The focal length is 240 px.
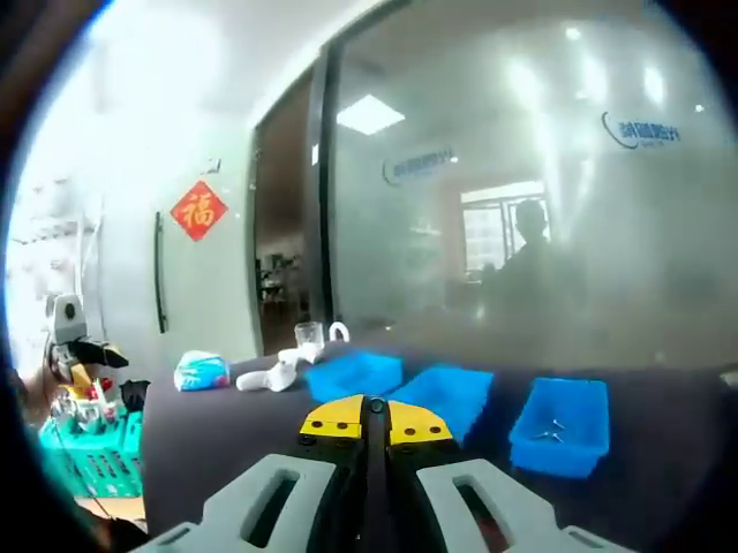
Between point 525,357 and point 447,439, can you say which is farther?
point 525,357

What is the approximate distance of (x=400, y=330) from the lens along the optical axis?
72.1 centimetres

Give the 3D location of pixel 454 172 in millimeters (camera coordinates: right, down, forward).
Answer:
(181, -282, 550)

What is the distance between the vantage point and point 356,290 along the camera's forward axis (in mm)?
831

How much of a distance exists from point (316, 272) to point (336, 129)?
589 mm

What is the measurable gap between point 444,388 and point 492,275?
278 millimetres

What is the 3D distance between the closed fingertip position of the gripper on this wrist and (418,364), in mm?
462

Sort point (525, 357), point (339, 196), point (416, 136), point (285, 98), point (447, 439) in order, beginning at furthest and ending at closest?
1. point (285, 98)
2. point (339, 196)
3. point (416, 136)
4. point (525, 357)
5. point (447, 439)

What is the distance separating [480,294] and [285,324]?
1.36 meters

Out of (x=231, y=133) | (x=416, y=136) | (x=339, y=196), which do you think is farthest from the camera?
(x=231, y=133)

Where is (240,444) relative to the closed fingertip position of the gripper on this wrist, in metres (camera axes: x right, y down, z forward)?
(-0.216, 0.175, 0.124)

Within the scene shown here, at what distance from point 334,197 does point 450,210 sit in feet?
1.56

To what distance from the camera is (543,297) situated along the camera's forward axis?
0.44 meters

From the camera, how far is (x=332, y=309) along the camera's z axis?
901 millimetres

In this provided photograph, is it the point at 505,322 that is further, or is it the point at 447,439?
the point at 505,322

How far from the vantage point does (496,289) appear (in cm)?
51.9

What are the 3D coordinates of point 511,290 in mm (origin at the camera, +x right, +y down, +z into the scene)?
(288, 14, 494)

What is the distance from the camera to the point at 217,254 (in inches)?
54.03

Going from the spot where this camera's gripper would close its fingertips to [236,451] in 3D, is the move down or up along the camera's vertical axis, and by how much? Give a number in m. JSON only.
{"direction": "down", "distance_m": 0.175}

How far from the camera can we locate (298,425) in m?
0.32

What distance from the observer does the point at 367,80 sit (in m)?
0.70

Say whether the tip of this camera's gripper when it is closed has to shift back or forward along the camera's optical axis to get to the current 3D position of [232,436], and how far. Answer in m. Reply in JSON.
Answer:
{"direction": "forward", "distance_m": 0.138}

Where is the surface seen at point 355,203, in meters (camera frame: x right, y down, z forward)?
(-0.091, -0.275, 0.794)

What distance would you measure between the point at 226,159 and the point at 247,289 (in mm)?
988

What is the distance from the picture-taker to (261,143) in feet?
4.85

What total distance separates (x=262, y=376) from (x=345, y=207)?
0.62m

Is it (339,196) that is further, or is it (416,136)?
(339,196)
